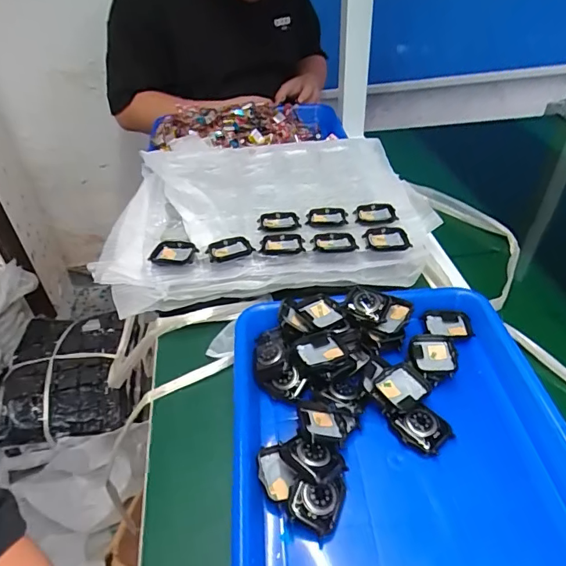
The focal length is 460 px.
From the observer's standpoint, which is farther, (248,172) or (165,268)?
(248,172)

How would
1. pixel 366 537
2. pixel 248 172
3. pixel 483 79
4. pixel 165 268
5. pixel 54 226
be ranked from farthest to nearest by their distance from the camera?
1. pixel 54 226
2. pixel 483 79
3. pixel 248 172
4. pixel 165 268
5. pixel 366 537

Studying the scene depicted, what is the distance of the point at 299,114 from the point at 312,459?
631mm

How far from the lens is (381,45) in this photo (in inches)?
44.29

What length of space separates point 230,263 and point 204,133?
33.7cm

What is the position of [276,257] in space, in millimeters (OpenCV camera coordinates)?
(-6, -27, 487)

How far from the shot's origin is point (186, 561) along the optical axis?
318 mm

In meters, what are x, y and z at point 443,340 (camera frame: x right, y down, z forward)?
(0.146, 0.053, 0.420)

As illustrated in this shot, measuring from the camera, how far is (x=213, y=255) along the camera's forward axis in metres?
0.48

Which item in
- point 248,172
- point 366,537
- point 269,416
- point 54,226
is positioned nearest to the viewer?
point 366,537

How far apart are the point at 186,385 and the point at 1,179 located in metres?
1.11

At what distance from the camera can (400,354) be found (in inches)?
16.71

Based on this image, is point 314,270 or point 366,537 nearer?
point 366,537

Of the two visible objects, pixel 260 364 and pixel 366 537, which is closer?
pixel 366 537

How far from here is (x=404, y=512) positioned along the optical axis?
1.088 feet

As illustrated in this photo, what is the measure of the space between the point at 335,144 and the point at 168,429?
44.6 cm

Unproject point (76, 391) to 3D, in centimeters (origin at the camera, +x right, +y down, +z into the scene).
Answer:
(-45.9, 24.1, 102.7)

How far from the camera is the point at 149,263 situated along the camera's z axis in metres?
0.49

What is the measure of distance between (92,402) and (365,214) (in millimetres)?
790

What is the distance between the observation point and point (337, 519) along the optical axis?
326mm

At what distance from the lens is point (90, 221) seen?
1.51 metres

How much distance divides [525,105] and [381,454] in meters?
1.39

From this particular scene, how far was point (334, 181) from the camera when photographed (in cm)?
58.8
